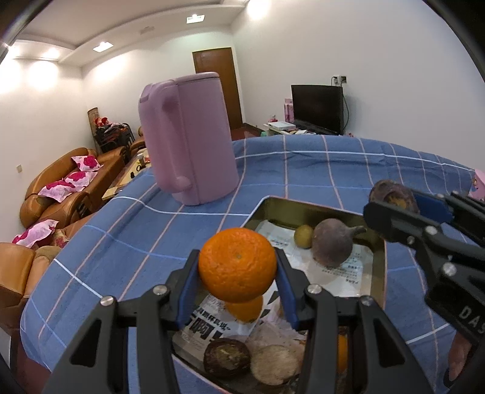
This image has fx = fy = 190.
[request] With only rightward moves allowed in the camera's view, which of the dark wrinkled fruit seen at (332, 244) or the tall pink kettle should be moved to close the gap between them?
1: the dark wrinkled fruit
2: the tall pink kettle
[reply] 2
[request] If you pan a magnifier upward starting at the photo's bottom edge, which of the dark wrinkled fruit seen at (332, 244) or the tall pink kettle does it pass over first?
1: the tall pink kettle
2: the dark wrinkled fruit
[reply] 2
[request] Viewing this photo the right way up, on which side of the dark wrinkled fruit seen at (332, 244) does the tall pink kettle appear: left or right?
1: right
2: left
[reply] 2
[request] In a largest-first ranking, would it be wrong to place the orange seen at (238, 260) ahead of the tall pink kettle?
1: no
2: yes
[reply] 2
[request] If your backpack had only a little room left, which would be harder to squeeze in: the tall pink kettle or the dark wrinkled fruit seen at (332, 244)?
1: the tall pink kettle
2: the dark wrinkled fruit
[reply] 1
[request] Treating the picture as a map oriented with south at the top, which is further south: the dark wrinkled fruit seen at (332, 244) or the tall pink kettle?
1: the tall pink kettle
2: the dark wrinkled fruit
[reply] 1
